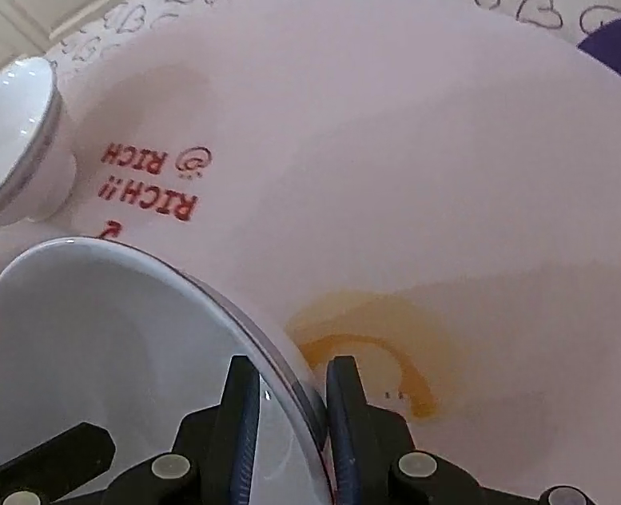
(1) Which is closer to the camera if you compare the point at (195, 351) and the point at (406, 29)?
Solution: point at (195, 351)
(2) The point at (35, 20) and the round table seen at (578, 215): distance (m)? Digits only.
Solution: 1.813
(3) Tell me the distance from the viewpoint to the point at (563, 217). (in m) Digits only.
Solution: 0.169
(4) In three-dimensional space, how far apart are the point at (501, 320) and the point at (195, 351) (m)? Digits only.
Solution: 0.106
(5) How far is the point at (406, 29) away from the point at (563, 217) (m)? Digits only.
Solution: 0.122
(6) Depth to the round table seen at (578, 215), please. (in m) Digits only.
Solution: 0.167
